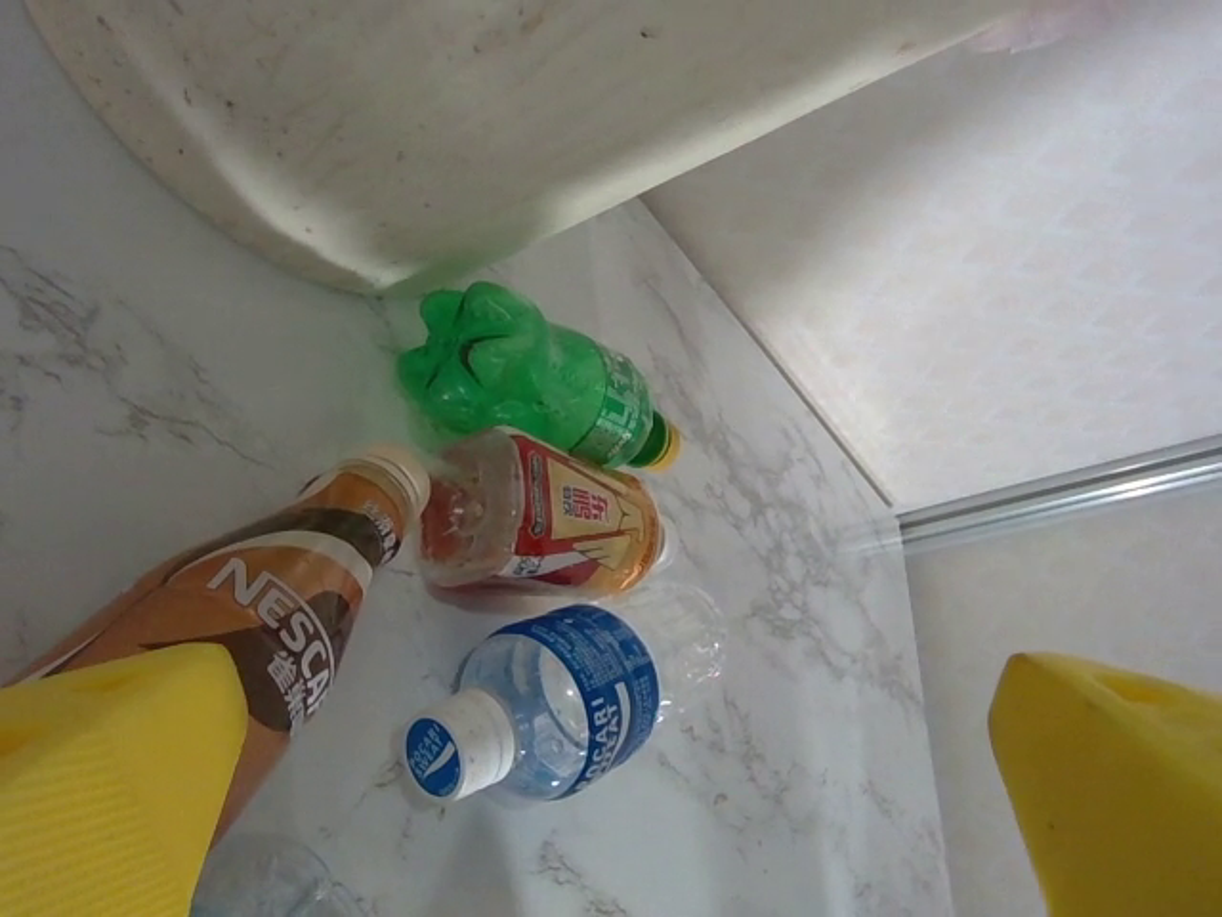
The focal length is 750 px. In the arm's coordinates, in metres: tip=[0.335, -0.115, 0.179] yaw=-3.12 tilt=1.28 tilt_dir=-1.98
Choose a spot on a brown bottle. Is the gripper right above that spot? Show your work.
Brown bottle: at (273, 591)
Going straight down, the gripper lands at: (63, 779)
Gap right in the picture: about 0.012 m
Gap up in the picture: about 0.040 m
Picture right, in the arm's axes = (cos(yaw), sin(yaw)) = (cos(-3.12), sin(-3.12)) = (-1.000, -0.022)
Picture up, in the arm's axes = (-sin(yaw), cos(yaw)) = (0.022, -1.000)
Move = gap right * picture right + gap up * picture up = 0.012 * (-1.000, -0.022) + 0.040 * (0.022, -1.000) = (-0.011, -0.040) m
New position = tip + move = (0.335, -0.115) + (-0.011, -0.040) = (0.324, -0.155) m
Length of the move = sqrt((-0.011)^2 + (-0.040)^2) = 0.041 m
Lined up (within 0.02 m)? 0.041 >= 0.02, so no
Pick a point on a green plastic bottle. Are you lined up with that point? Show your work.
Green plastic bottle: at (493, 363)
Going straight down, the gripper lands at: (63, 779)
Gap right in the picture: about 0.074 m
Gap up in the picture: about 0.149 m
Picture right, in the arm's axes = (cos(yaw), sin(yaw)) = (cos(-3.12), sin(-3.12)) = (-1.000, -0.022)
Picture up, in the arm's axes = (-sin(yaw), cos(yaw)) = (0.022, -1.000)
Move = gap right * picture right + gap up * picture up = 0.074 * (-1.000, -0.022) + 0.149 * (0.022, -1.000) = (-0.071, -0.151) m
New position = tip + move = (0.335, -0.115) + (-0.071, -0.151) = (0.264, -0.266) m
Length of the move = sqrt((-0.071)^2 + (-0.151)^2) = 0.167 m
Lined up (within 0.02 m)? 0.167 >= 0.02, so no
